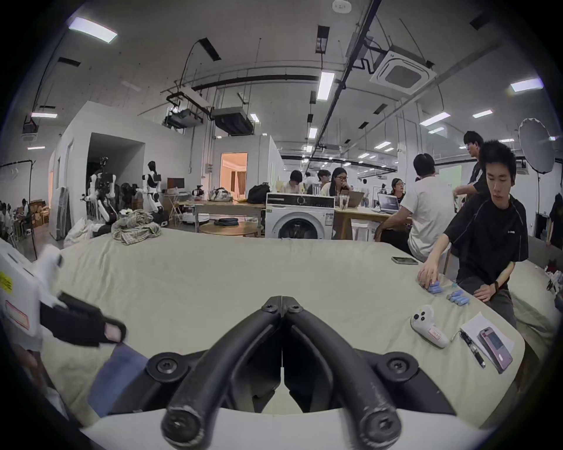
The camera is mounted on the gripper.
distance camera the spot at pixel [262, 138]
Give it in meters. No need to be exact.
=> roughly 5.92 m
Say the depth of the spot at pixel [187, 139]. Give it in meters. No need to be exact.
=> roughly 5.25 m
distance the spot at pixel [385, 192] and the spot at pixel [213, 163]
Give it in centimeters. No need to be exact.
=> roughly 688 cm
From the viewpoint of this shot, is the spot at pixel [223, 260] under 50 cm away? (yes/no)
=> no
